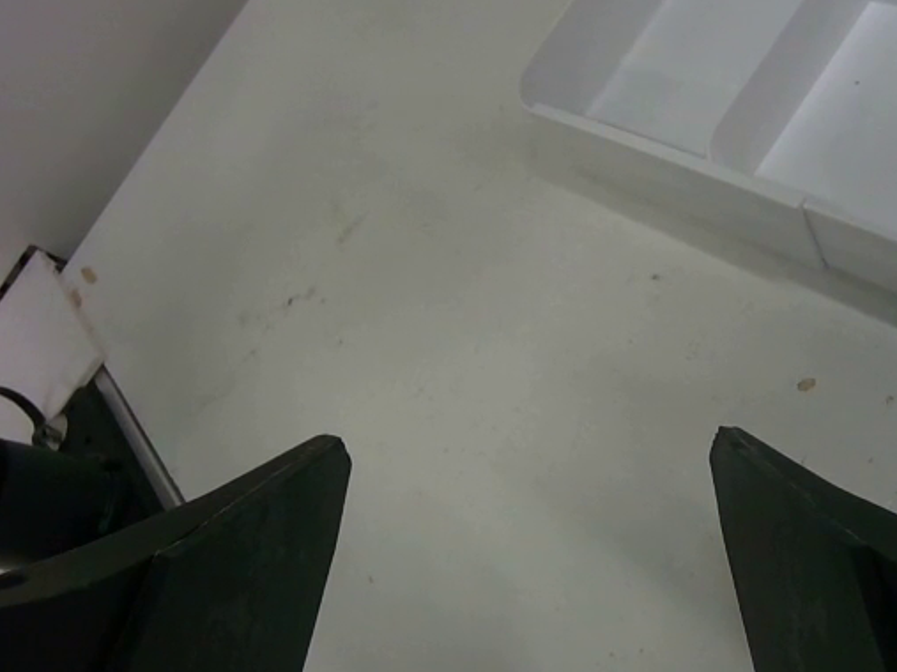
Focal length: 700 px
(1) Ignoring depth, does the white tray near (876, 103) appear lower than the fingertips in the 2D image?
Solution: No
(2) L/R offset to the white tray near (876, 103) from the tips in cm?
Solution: Right: 11.7 cm
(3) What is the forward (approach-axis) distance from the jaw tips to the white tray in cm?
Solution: 13.6 cm
